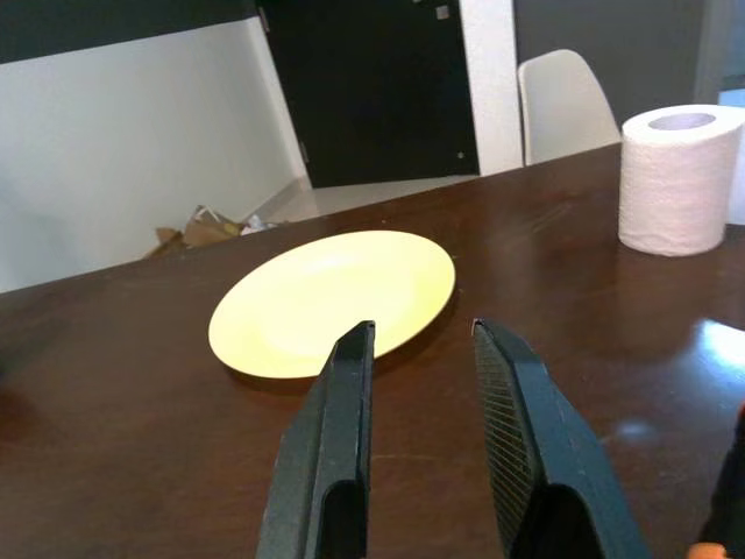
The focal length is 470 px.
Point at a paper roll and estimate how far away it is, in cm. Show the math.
Pixel: (679, 157)
Edge pixels: (676, 256), (683, 107)
Size in pixels = sqrt((683 - 676)**2 + (256 - 107)**2) = 149 px
Actual size ~ 11.3 cm
Distance from the camera = focal length * actual size / size in pixels = 470 * 11.3 / 149 = 35.6 cm
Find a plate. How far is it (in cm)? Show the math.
Pixel: (277, 325)
Edge pixels: (210, 340), (452, 265)
Size in pixels = sqrt((452 - 210)**2 + (340 - 265)**2) = 253 px
Actual size ~ 21.2 cm
Distance from the camera = focal length * actual size / size in pixels = 470 * 21.2 / 253 = 39.4 cm
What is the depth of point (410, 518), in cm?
22.7
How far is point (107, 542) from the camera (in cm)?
25.8
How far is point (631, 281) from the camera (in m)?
0.348
